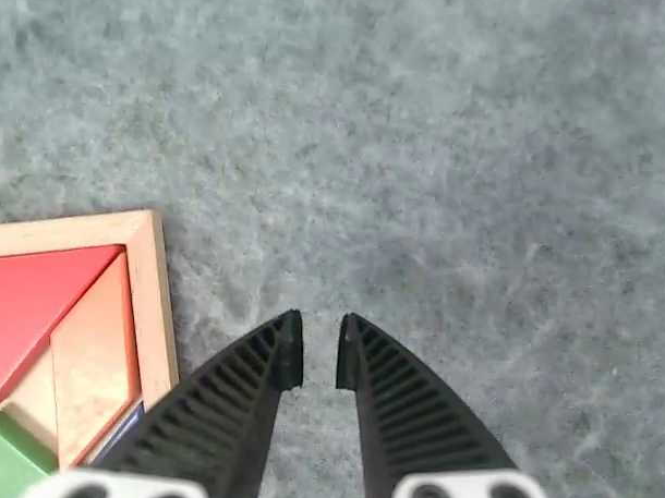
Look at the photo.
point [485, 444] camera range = 0.09 m
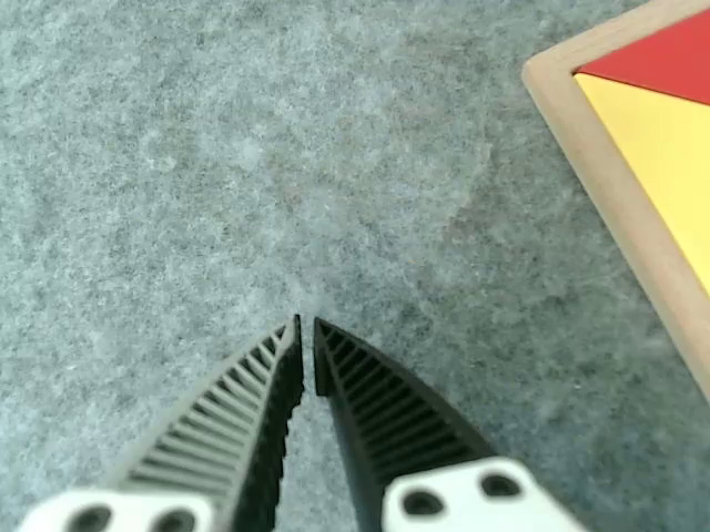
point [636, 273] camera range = 0.13 m
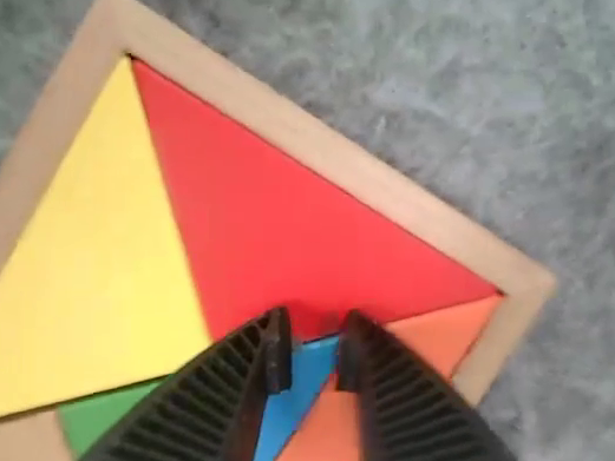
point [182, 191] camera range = 0.12 m
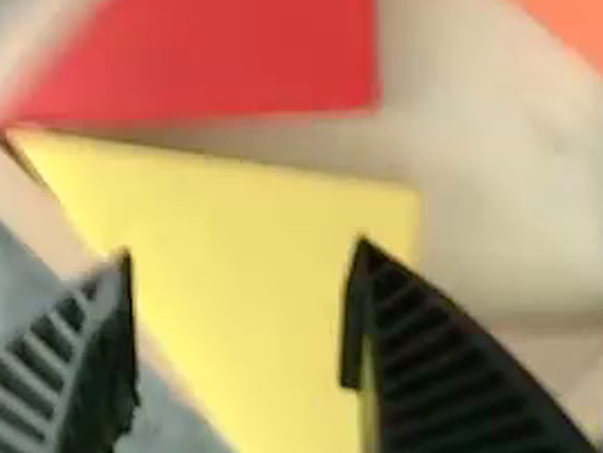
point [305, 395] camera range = 0.17 m
